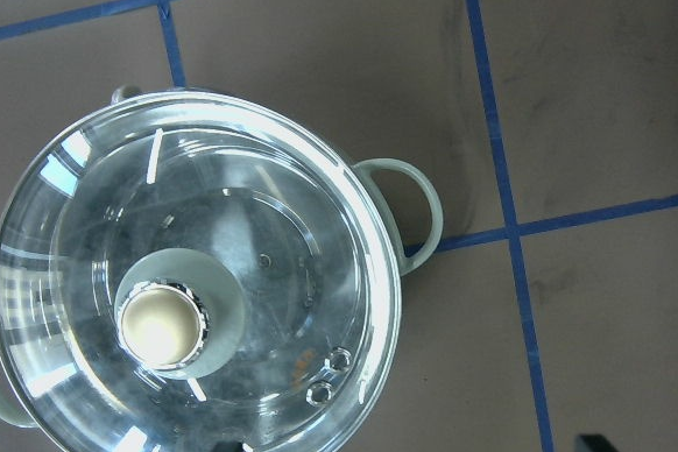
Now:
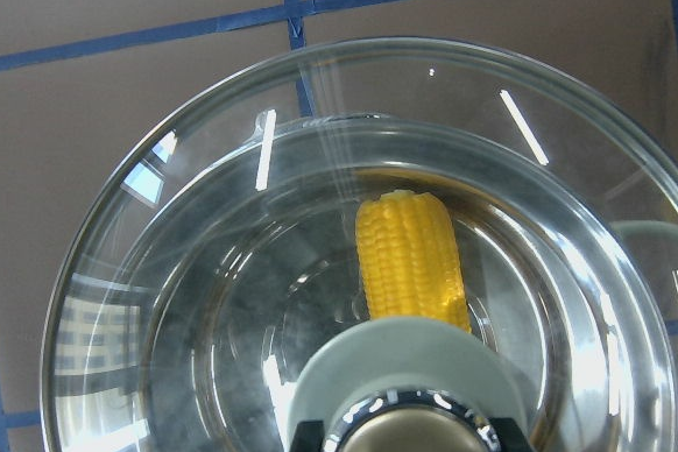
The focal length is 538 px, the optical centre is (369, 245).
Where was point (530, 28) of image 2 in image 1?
[351, 3]
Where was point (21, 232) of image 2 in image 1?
out of view
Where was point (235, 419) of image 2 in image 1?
hidden
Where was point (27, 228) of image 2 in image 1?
out of view
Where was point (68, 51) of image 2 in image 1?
out of view
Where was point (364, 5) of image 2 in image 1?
out of view
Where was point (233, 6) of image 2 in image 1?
out of view
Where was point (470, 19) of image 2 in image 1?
out of view
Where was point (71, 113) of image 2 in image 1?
out of view
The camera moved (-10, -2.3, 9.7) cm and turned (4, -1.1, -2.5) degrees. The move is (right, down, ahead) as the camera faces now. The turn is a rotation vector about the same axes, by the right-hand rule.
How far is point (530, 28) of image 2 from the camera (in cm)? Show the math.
In image 1: (351, 3)
Lens distortion: small
With the camera's turn undone = (351, 3) rotated by (-4, 1.1, 2.5) degrees = (371, 47)
Shift in x = 371 - 530 = -159 px
Pixels from centre = 371 - 369 = 2 px
Depth = (focal length * move right - pixels from centre * move ahead) / shift = (538 * (-10) - 2 * 9.7) / (-159) = (-5380 - 19.4) / (-159) = -5399.4 / (-159) = 34.0 cm
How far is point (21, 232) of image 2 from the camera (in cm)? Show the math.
In image 1: out of view, so can't triangulate
Depth by eye ≈ 35.9 cm
